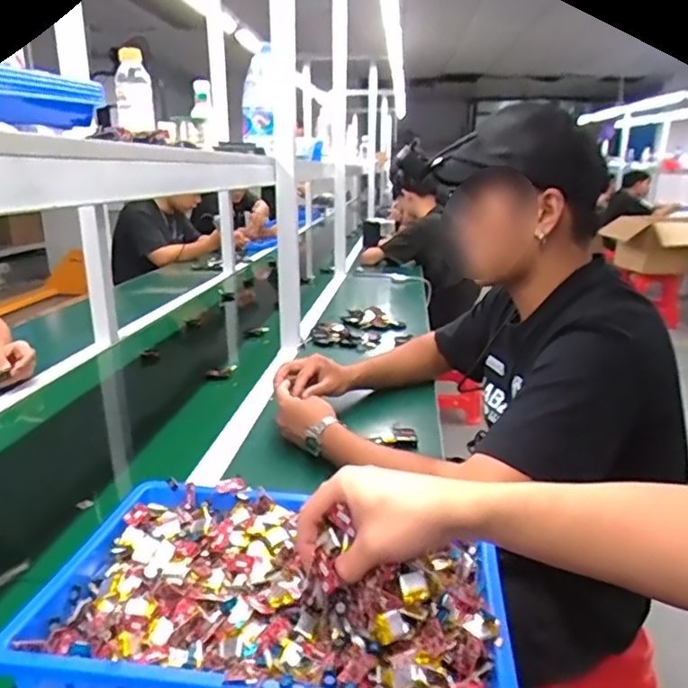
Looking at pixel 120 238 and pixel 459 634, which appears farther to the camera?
pixel 120 238

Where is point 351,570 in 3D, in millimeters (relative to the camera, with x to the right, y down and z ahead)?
(6, 164, 425)

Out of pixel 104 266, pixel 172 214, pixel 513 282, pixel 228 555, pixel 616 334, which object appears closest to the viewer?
pixel 228 555

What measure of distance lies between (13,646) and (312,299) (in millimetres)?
1606

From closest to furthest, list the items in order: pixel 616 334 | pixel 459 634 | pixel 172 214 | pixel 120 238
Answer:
1. pixel 459 634
2. pixel 616 334
3. pixel 120 238
4. pixel 172 214

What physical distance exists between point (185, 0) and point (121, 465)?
1.567 m

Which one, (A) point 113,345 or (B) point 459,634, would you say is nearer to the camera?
(B) point 459,634

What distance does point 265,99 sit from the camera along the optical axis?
1238 millimetres

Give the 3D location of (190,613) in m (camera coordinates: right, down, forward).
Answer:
(-0.128, 0.225, 0.490)

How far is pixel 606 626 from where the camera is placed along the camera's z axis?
76.2cm

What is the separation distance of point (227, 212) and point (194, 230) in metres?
0.605

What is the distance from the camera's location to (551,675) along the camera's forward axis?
790 mm

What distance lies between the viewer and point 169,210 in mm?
2361

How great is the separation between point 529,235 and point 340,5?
1472 millimetres

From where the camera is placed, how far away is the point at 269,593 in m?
0.493

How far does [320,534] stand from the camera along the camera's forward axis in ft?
1.494

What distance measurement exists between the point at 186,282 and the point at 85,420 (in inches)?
35.03

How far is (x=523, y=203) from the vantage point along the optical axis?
71.0 centimetres

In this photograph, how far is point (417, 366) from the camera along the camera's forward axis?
1.085m

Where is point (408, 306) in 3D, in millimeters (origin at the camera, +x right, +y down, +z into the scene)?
(202, -117, 1846)

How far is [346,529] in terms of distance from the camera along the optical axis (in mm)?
445

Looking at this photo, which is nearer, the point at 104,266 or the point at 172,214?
the point at 104,266

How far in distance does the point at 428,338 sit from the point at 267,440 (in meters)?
0.369
